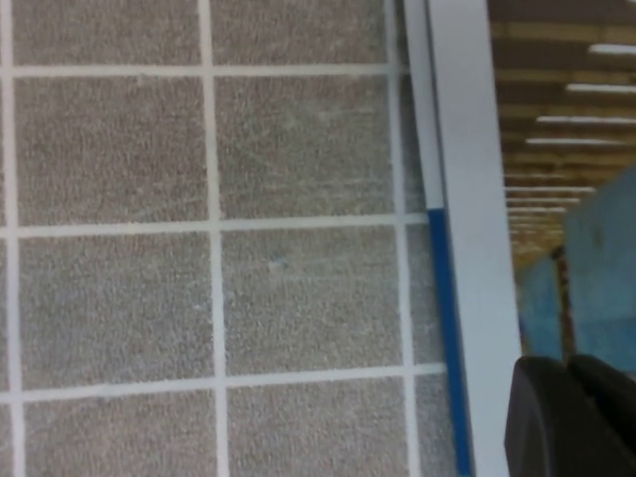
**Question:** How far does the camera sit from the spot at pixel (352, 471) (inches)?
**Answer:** 6.7 in

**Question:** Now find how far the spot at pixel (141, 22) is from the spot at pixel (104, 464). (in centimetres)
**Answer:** 11.6 cm

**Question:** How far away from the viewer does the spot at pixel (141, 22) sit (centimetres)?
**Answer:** 17.5 cm

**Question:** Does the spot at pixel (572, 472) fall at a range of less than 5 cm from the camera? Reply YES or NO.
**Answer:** NO

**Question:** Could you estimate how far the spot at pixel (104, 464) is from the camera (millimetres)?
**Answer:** 163 mm

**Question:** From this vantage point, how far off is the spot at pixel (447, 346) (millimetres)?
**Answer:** 176 mm

